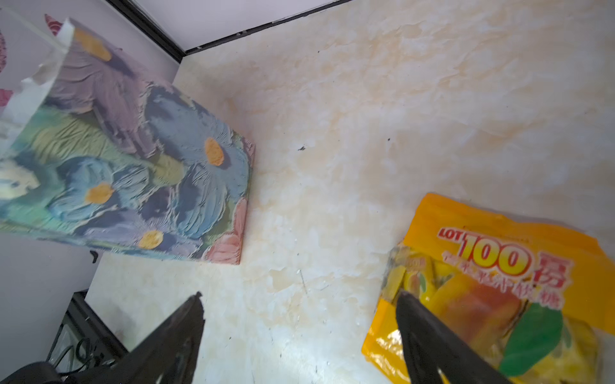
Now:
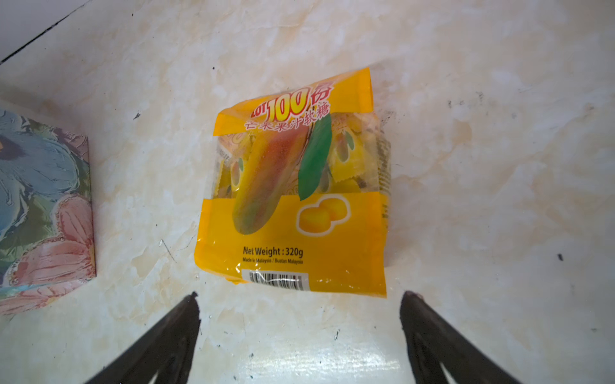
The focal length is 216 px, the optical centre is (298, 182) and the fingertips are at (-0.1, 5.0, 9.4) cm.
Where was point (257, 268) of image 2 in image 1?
out of view
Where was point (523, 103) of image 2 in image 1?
out of view
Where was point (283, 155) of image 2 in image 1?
[483, 314]
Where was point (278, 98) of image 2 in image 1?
[482, 239]
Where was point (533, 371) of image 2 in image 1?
out of view
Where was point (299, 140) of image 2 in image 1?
[507, 309]
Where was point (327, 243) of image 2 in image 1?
out of view
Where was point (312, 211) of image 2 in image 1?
out of view
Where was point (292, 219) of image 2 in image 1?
out of view
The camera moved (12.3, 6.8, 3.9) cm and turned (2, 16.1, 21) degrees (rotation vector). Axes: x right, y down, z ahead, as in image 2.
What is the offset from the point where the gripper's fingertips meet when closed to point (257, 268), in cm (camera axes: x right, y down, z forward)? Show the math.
Same point in image 1: out of view, so can't triangulate
Depth ≈ 14.2 cm
Right of the camera ≈ -2.7 cm
Down from the camera ≈ 5.3 cm
Offset = (right, down, depth) − fingertips = (-2.7, 5.3, 14.2) − (-0.1, 5.0, 9.4) = (-2.6, 0.3, 4.8) cm
Between the fingers? no
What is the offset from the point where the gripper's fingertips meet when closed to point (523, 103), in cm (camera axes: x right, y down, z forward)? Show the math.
Same point in image 1: out of view, so can't triangulate
Depth ≈ 16.6 cm
Right of the camera ≈ 17.4 cm
Down from the camera ≈ -5.6 cm
Offset = (right, down, depth) − fingertips = (17.4, -5.6, 16.6) − (-0.1, 5.0, 9.4) = (17.5, -10.6, 7.2) cm
Between the fingers? no
